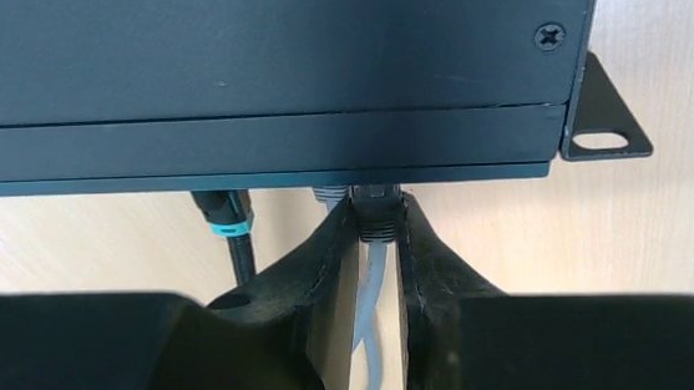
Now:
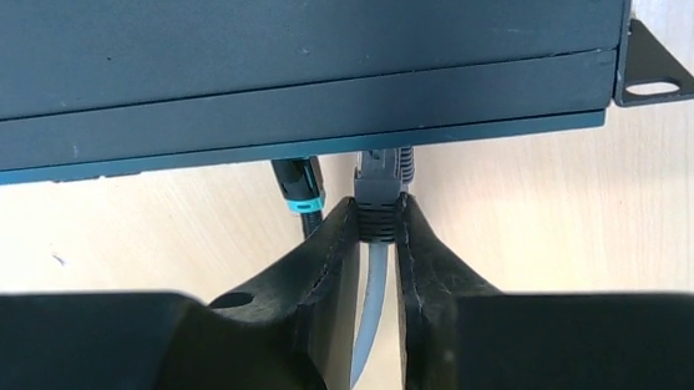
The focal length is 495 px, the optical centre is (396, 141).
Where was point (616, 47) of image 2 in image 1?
moved
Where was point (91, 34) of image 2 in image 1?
out of view
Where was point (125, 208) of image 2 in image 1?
hidden
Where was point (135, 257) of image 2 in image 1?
[72, 232]
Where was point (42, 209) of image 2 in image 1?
out of view
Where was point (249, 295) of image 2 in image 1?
on the gripper
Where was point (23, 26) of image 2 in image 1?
out of view
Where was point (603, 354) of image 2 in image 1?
on the gripper
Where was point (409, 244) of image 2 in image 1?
on the gripper
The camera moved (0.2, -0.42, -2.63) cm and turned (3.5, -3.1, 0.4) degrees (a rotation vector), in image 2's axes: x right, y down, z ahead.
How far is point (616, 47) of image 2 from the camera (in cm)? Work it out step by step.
Match in image 1: it moved, so can't triangulate
Depth ≈ 11.1 cm
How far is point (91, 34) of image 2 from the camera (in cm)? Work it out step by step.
Match in image 1: out of view, so can't triangulate
Depth ≈ 11.2 cm
